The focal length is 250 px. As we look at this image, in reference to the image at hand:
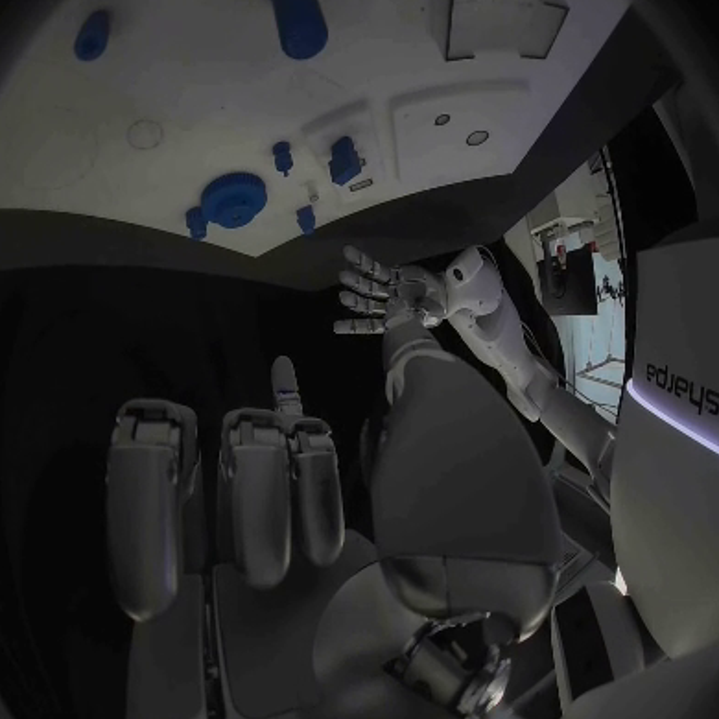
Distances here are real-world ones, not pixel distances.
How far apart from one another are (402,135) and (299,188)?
0.368ft

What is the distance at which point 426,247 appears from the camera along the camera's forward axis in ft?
2.040

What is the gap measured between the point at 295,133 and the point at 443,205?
283mm

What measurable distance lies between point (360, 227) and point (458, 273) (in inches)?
6.70

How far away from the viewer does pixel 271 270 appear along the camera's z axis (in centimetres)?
47.8

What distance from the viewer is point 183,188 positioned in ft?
0.514

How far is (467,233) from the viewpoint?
542 millimetres

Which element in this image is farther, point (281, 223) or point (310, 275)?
point (310, 275)

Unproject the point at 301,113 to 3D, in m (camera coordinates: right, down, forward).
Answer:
(-0.037, -0.140, 0.141)

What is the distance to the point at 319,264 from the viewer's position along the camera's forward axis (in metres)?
0.546

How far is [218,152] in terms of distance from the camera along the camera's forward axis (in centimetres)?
14.2

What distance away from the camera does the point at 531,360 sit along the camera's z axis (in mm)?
476

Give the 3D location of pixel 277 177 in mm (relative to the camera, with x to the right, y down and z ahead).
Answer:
(-74, -139, 203)

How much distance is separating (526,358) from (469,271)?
24.0cm

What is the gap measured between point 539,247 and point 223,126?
1984 mm

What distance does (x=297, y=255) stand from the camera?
1.457ft

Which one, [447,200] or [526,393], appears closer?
[447,200]

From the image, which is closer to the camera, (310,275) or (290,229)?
(290,229)

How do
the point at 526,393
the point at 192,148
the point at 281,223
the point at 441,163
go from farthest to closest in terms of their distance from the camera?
the point at 526,393 → the point at 281,223 → the point at 441,163 → the point at 192,148

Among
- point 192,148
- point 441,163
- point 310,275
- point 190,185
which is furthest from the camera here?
point 310,275

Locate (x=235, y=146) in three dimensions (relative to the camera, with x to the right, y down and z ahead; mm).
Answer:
(-88, -130, 145)

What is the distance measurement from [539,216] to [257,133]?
1897mm

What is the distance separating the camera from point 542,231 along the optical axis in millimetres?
1392
